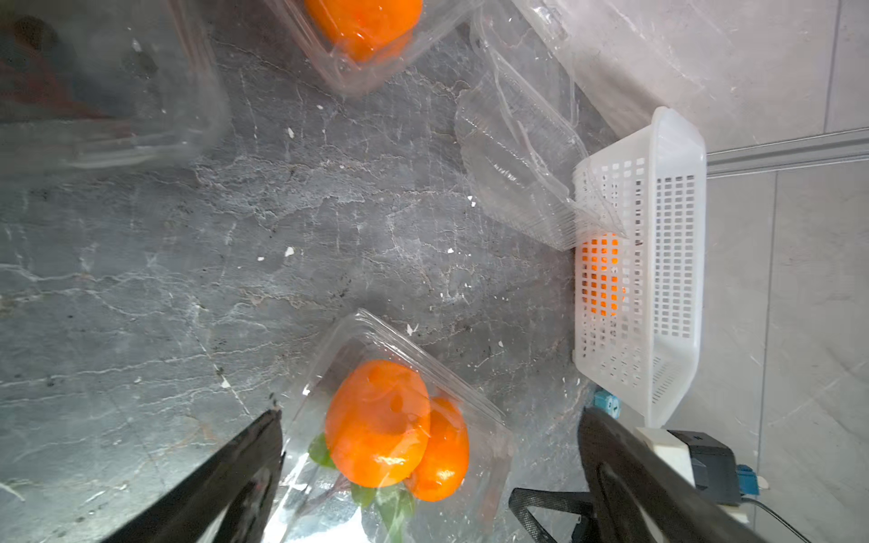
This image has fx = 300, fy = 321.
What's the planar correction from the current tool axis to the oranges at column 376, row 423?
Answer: 3.0 cm left / 5.5 cm down
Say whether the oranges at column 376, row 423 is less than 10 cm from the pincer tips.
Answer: yes
